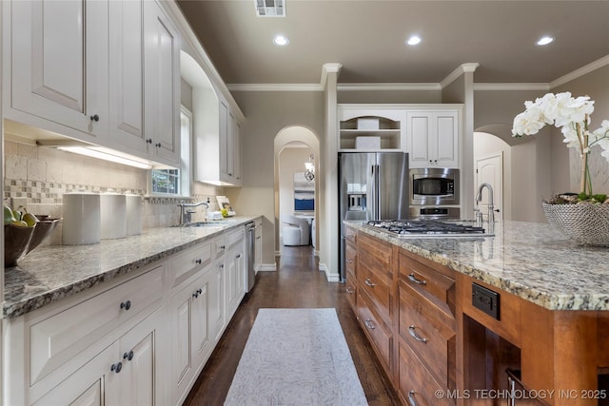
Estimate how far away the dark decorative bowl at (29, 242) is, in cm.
84.4
